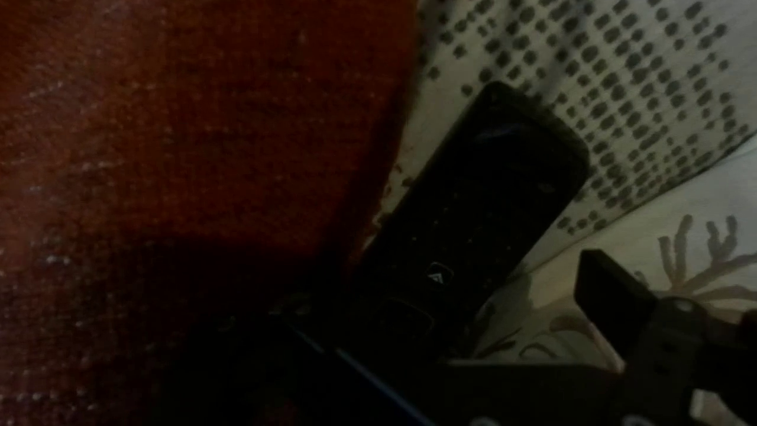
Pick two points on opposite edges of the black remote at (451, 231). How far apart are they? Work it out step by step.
Actual span ≈ 5.3 cm
Opposite edges: (405, 196), (508, 275)
Apparent span = √((508 - 405)² + (275 - 196)²) = 130 px
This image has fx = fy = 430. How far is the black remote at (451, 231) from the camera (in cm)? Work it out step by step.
Distance from the camera = focal length · actual span / apparent span = 430 · 5.3 / 130 = 17.5 cm
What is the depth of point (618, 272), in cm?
13.7
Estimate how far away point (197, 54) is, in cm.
10.8
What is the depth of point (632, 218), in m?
0.189
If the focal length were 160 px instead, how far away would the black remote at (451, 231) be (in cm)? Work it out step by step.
Distance from the camera = focal length · actual span / apparent span = 160 · 5.3 / 130 = 6.5 cm
